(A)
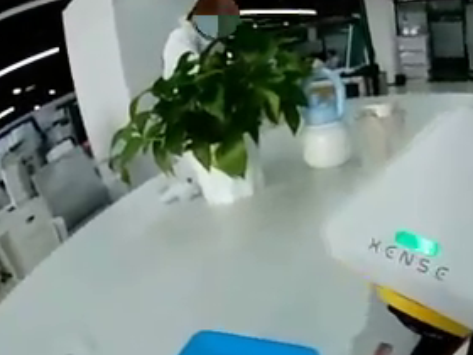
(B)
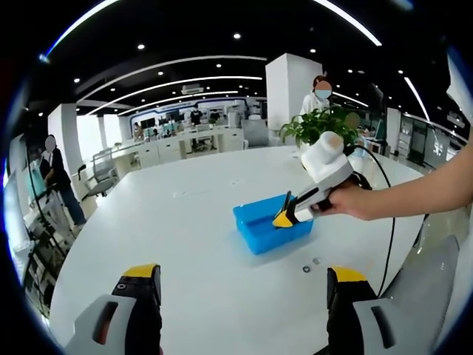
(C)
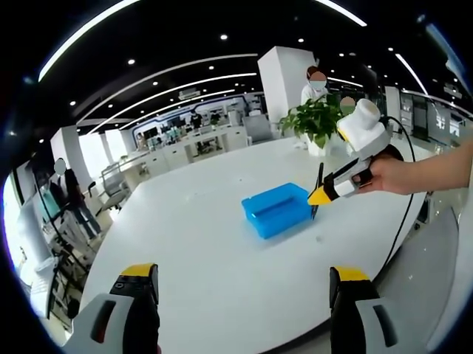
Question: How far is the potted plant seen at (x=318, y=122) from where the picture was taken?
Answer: 583 millimetres

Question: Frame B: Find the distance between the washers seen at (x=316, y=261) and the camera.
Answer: 275 millimetres

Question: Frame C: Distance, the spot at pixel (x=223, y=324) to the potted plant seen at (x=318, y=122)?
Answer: 751 millimetres

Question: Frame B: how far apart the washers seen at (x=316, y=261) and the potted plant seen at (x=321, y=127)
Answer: 562 millimetres

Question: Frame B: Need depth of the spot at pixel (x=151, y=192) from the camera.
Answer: 598 millimetres

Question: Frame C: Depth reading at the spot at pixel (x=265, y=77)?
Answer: 3071 millimetres

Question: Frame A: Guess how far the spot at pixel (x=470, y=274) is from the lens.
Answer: 52 millimetres

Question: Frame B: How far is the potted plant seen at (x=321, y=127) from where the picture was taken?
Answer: 583 millimetres

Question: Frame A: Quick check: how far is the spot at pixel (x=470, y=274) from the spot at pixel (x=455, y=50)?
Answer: 6336 millimetres

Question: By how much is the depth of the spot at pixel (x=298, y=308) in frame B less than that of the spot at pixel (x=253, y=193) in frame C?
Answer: 363 millimetres

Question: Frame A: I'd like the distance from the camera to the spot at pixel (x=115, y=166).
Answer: 678 millimetres

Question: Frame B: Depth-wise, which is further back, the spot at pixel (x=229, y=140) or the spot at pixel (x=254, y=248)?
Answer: the spot at pixel (x=229, y=140)

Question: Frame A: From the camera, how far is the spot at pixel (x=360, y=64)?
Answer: 1805 millimetres

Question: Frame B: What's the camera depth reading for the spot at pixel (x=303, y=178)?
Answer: 647 millimetres

